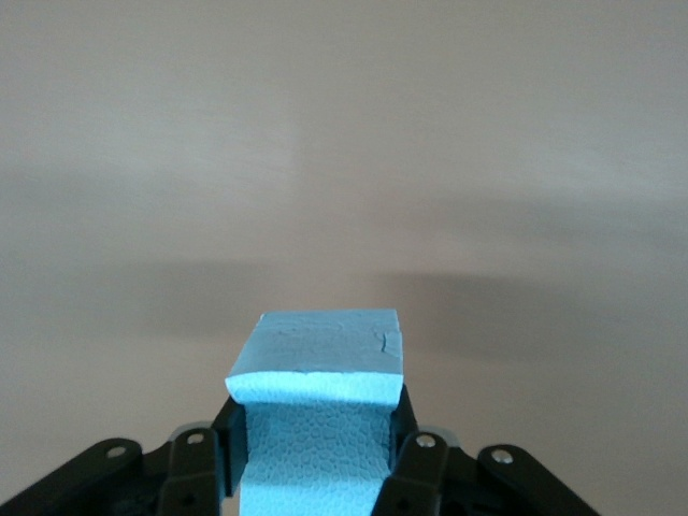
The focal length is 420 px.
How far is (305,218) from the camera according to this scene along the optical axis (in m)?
0.335

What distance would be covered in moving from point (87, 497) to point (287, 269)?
25.5 centimetres

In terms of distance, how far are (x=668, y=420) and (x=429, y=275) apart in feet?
0.794

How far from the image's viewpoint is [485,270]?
13.22 inches

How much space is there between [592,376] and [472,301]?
4.84 inches

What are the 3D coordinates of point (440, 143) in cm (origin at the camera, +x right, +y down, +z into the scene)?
(7.1, -9.1, 31.9)

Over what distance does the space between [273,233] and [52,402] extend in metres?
0.262

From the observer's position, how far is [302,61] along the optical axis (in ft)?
1.026

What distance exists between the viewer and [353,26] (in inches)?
12.06

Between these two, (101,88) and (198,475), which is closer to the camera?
(198,475)

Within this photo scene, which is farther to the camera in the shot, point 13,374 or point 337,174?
point 13,374

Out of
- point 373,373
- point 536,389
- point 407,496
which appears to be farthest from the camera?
point 536,389

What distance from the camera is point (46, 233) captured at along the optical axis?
13.68 inches

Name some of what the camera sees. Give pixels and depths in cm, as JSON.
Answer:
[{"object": "blue block", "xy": [317, 355], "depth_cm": 14.6}]

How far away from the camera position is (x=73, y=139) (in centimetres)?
33.2

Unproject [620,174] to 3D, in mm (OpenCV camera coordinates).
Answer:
(210, -67, 317)

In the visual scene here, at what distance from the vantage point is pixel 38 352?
1.208ft

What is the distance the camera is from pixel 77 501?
3.55 inches
